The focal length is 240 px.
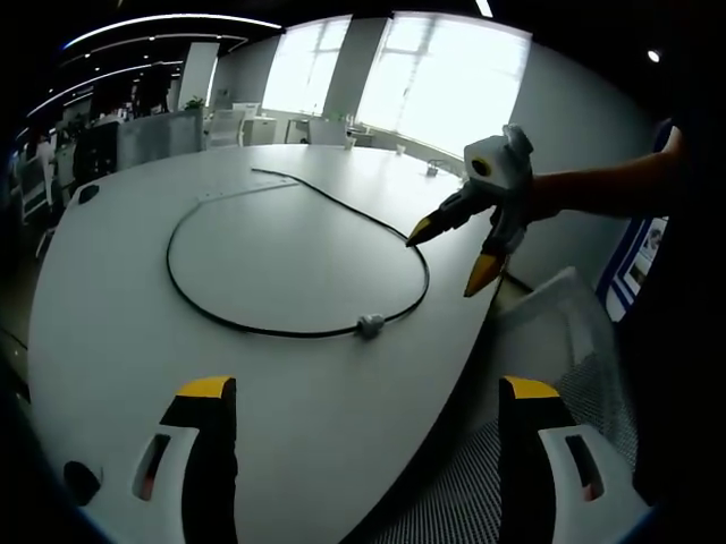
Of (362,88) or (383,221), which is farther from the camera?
(362,88)

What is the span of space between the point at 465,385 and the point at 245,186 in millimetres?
646

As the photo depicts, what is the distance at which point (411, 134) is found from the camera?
2520 millimetres

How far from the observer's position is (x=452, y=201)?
296 mm

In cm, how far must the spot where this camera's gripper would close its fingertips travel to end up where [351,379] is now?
12.3

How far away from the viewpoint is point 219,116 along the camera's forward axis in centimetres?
207.6

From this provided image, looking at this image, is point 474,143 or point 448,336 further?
point 448,336

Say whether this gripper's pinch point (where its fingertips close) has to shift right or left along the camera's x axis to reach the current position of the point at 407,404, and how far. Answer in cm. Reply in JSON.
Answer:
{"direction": "right", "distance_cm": 3.8}

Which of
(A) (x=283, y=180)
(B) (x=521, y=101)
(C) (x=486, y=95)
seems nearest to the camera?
(A) (x=283, y=180)

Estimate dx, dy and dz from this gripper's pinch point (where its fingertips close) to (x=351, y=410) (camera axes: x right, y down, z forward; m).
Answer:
(-0.019, 0.069, 0.083)

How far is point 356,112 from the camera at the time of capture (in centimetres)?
279.1

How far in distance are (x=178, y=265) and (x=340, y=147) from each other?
140.4 centimetres

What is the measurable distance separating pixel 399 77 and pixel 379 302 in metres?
3.216

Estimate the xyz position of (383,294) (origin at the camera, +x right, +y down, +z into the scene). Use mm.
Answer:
(24, 28, 350)

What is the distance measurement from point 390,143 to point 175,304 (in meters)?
2.994

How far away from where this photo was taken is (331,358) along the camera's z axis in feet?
0.789

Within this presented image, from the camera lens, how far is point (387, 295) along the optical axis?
1.141 ft

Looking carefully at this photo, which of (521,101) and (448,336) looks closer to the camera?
(448,336)

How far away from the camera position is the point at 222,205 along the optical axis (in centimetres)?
43.6

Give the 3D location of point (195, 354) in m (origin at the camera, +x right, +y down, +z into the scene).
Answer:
(-0.175, 0.081, 0.189)

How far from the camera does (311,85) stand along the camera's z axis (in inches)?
118.24

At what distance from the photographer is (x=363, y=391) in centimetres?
21.9

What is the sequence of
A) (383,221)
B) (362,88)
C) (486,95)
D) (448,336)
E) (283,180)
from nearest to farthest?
(448,336) → (383,221) → (283,180) → (486,95) → (362,88)

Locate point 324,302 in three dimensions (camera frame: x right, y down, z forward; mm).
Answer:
(-54, 35, 304)

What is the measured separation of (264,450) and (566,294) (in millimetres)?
409

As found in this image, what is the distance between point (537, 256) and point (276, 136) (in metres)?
4.169

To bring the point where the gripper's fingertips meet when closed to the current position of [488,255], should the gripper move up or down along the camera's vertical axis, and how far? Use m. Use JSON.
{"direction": "up", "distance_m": 0.079}
